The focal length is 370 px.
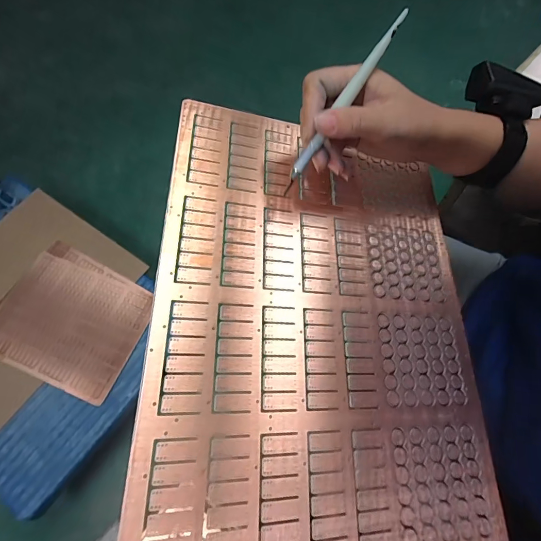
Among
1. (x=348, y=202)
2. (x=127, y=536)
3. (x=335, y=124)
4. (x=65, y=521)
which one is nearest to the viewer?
(x=127, y=536)

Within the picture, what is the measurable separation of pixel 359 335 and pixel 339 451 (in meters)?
0.078

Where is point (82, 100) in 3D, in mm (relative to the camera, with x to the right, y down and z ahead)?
(-743, -690, 1520)

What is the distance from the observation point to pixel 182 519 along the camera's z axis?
216 mm

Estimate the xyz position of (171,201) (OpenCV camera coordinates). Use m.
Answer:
(-0.070, -0.051, 0.276)

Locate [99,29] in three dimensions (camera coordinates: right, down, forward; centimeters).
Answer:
(-64.2, -92.5, 141.6)

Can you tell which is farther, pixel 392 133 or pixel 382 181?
pixel 382 181

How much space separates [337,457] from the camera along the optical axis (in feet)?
0.795

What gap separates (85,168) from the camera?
117.3 cm

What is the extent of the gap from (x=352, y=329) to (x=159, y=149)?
1140 mm

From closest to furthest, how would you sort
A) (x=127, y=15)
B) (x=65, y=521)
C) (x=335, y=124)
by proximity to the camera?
(x=335, y=124) < (x=65, y=521) < (x=127, y=15)

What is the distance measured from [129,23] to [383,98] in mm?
1516

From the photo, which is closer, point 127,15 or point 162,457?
point 162,457

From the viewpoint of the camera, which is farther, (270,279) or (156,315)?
(270,279)

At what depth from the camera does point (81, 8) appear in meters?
1.379

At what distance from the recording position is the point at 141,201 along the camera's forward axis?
123.9 cm

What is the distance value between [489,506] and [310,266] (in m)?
0.206

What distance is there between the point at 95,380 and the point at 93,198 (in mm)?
633

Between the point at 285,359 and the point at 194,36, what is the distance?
4.703 feet

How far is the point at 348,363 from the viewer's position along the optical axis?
0.877ft

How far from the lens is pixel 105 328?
867 mm

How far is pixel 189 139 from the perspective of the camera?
0.973 feet

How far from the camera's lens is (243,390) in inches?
9.62
